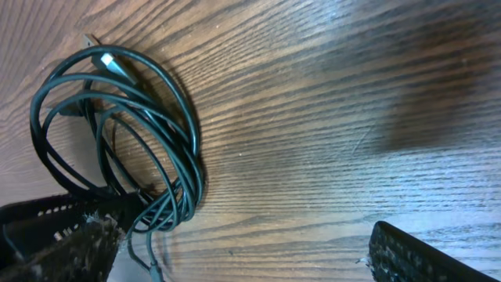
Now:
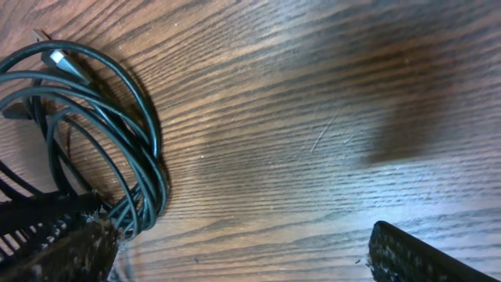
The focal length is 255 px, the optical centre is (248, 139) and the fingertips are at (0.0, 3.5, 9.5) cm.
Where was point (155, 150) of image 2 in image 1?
[194, 147]
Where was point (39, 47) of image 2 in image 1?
[90, 51]
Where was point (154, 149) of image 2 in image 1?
[193, 147]
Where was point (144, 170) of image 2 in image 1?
[184, 165]
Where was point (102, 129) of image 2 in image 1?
[145, 126]
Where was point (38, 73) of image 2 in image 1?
[90, 74]
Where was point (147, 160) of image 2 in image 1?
[187, 156]
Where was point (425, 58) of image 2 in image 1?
[486, 57]
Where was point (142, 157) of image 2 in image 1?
[183, 153]
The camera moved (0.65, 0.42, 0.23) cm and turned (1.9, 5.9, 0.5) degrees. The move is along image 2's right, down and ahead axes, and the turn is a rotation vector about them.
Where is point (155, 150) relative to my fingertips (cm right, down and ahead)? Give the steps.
In image 1: (194, 147)
Lens distortion: small
Corrected for the turn = (194, 147) rotated by (-1.9, -5.9, -0.5) degrees = (166, 156)
Parallax in x = 166 - 155 = 11 px
Pixels from centre = 166 - 248 = -82 px
Depth = (focal length * move right - pixels from centre * move ahead) / parallax = (255 * 0.65 - (-82) * 0.23) / 11 = (165.75 - (-18.86)) / 11 = 184.61 / 11 = 16.8 cm
Right of the camera = (x - centre x) * depth / focal length = (155 - 248) * 16.8 / 255 = -6.1 cm
Down from the camera = (y - centre y) * depth / focal length = (150 - 139) * 16.8 / 255 = 0.7 cm
From the fingertips = (right, down, depth) - fingertips = (-6.1, 0.7, 16.8) - (0.0, 3.5, 9.5) = (-6.1, -2.8, 7.3) cm
Between the fingers? no
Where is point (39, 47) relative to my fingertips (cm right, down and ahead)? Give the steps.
In image 1: (90, 51)
Lens distortion: small, but the shift is too small to rely on once the turn is undone
Depth by eye: about 14.9 cm
Right of the camera: about -12.4 cm
Down from the camera: about -5.5 cm
From the fingertips = (right, down, depth) - fingertips = (-12.4, -5.5, 14.9) - (0.0, 3.5, 9.5) = (-12.4, -9.0, 5.4) cm
Between the fingers? no
